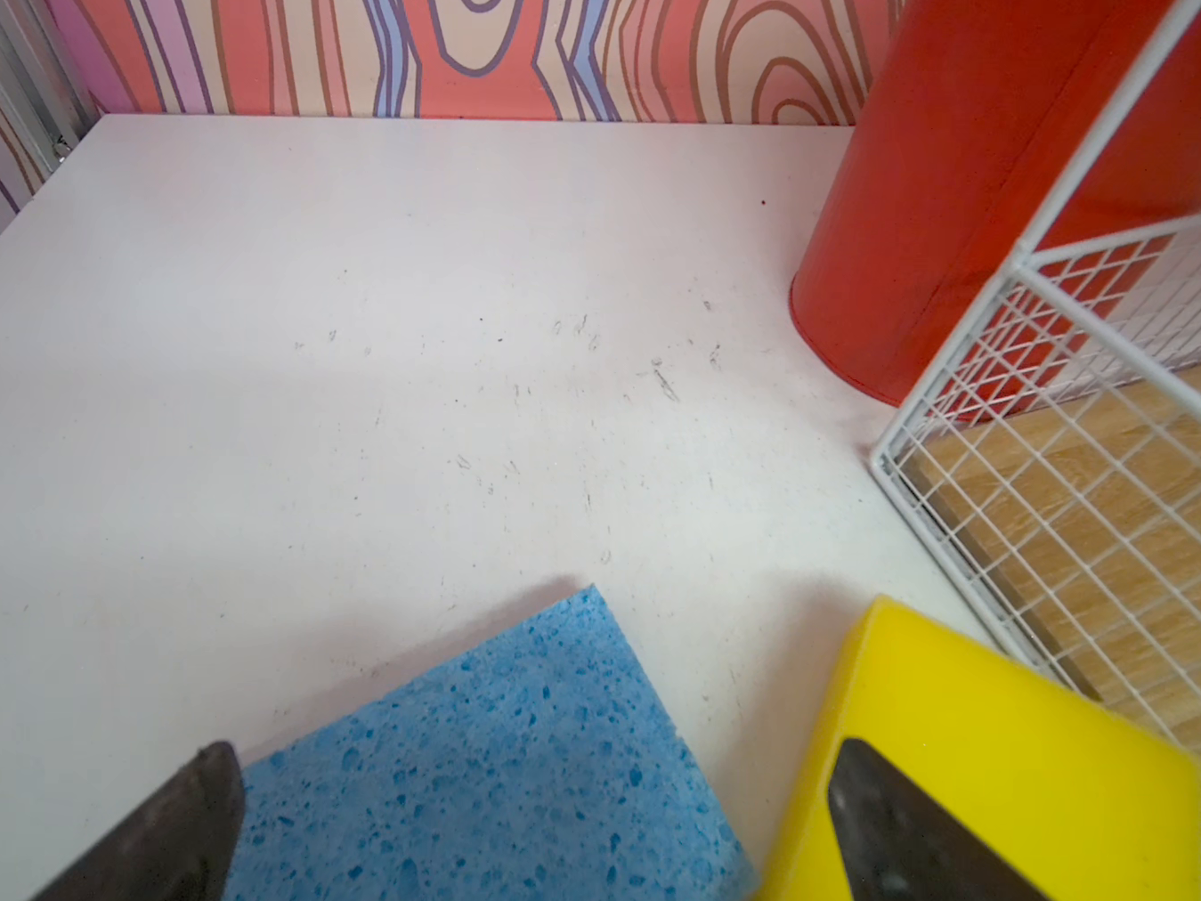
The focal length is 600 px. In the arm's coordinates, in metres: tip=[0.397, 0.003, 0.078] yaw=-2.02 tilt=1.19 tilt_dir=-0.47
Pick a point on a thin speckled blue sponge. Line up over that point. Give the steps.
Thin speckled blue sponge: pixel (484, 832)
Where the gripper would land: (521, 854)
Gap right in the image: about -0.009 m
Gap up in the image: about 0.005 m
Image right, in the arm's axes = (cos(yaw), sin(yaw)) = (cos(-2.02), sin(-2.02)) = (-0.434, -0.901)
Image up, in the arm's axes = (-sin(yaw), cos(yaw)) = (0.901, -0.434)
Move = gap right * image right + gap up * image up = -0.009 * (-0.434, -0.901) + 0.005 * (0.901, -0.434) = (0.008, 0.006) m
Target = tip + move = (0.397, 0.003) + (0.008, 0.006) = (0.405, 0.009) m
Length of the move = sqrt(0.008^2 + 0.006^2) = 0.010 m
Already lined up (within 0.02 m)? 0.010 < 0.02, so yes
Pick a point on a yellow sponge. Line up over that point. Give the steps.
Yellow sponge: pixel (1066, 788)
Where the gripper would land: (521, 854)
Gap right in the image: about 0.124 m
Gap up in the image: about 0.009 m
Image right, in the arm's axes = (cos(yaw), sin(yaw)) = (cos(-2.02), sin(-2.02)) = (-0.434, -0.901)
Image up, in the arm's axes = (-sin(yaw), cos(yaw)) = (0.901, -0.434)
Move = gap right * image right + gap up * image up = 0.124 * (-0.434, -0.901) + 0.009 * (0.901, -0.434) = (-0.046, -0.116) m
Target = tip + move = (0.397, 0.003) + (-0.046, -0.116) = (0.351, -0.113) m
Length of the move = sqrt((-0.046)^2 + (-0.116)^2) = 0.125 m
Already lined up (within 0.02 m)? 0.125 >= 0.02, so no
